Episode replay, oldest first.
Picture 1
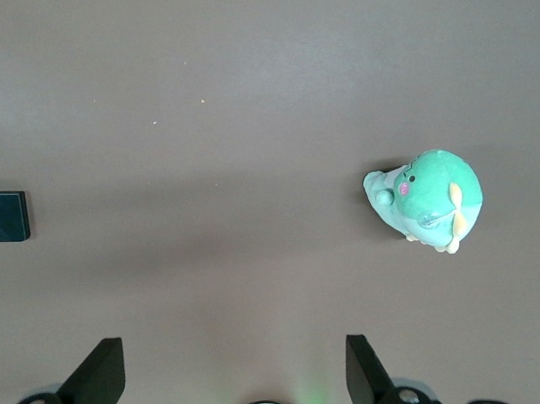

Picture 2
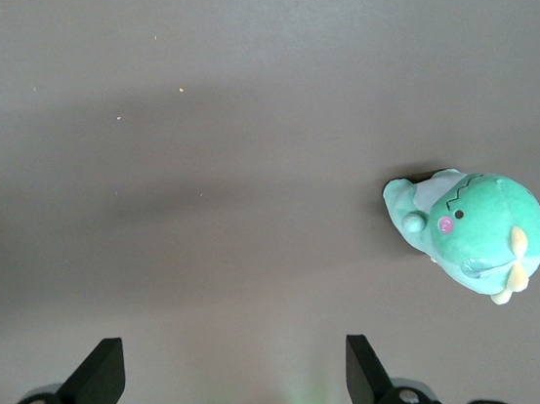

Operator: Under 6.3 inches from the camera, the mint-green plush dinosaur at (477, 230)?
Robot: No
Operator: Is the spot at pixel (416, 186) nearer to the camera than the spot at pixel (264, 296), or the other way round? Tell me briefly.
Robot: The spot at pixel (416, 186), it seems.
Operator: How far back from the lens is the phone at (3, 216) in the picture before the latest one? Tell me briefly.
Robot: About 23.7 inches.
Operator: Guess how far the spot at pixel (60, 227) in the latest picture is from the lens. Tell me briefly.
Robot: Somewhere near 19.5 inches.
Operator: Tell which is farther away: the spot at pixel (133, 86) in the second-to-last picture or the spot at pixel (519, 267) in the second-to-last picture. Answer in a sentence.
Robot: That would be the spot at pixel (519, 267) in the second-to-last picture.
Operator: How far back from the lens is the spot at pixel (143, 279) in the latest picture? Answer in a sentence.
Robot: That's 21.1 inches.
